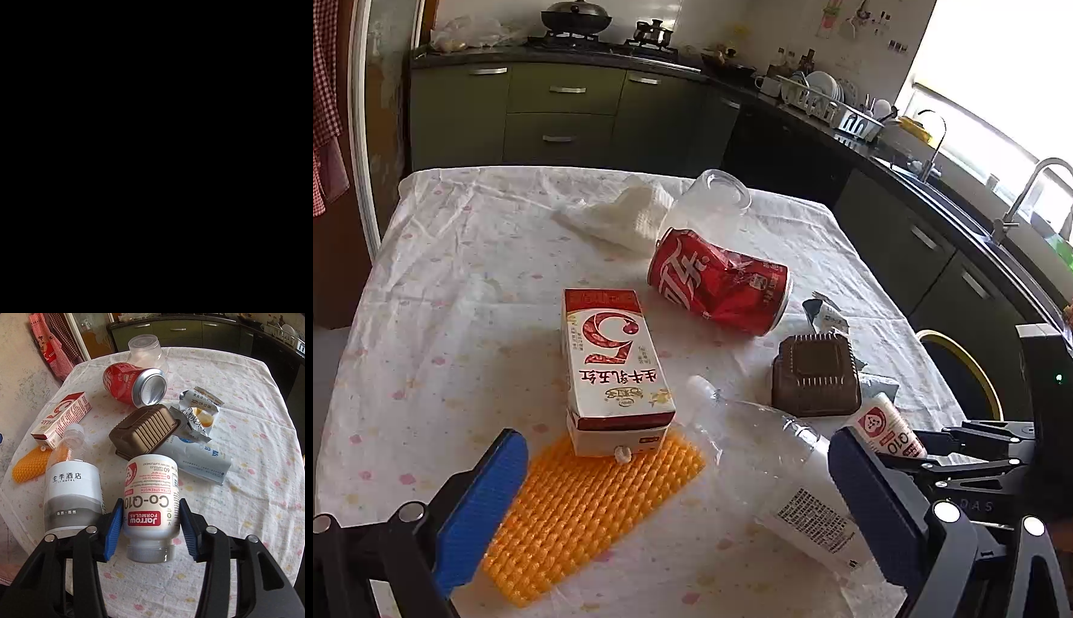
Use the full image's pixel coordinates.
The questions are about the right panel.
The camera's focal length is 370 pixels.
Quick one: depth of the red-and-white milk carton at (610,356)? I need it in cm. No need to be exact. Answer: 21
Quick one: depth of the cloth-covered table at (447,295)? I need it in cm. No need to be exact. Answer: 25
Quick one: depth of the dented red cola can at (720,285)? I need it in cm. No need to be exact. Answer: 29
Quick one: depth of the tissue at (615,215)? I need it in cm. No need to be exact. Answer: 37
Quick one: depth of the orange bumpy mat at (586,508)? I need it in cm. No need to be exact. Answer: 16
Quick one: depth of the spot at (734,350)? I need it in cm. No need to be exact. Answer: 30
